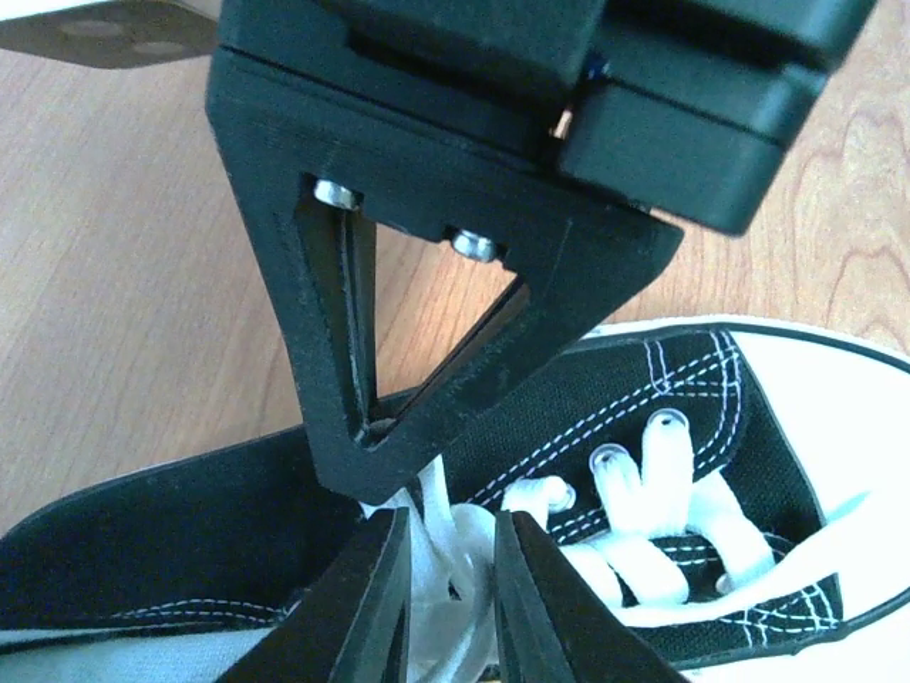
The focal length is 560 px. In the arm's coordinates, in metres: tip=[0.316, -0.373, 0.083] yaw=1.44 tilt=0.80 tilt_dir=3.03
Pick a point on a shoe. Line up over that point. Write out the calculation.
Shoe: pixel (713, 466)
Where the gripper would land: (454, 547)
Gap right in the picture ≈ 0.059 m
Gap up in the picture ≈ 0.018 m
Picture right, in the arm's axes = (cos(yaw), sin(yaw)) = (cos(1.44), sin(1.44)) = (0.130, 0.991)
Picture up, in the arm's axes = (-sin(yaw), cos(yaw)) = (-0.991, 0.130)
Move = gap right * picture right + gap up * picture up = 0.059 * (0.130, 0.991) + 0.018 * (-0.991, 0.130) = (-0.010, 0.061) m
New position = tip + move = (0.316, -0.373) + (-0.010, 0.061) = (0.306, -0.312) m
Length of the move = sqrt((-0.010)^2 + 0.061^2) = 0.062 m
Lined up before moving (within 0.02 m)? 0.062 >= 0.02, so no
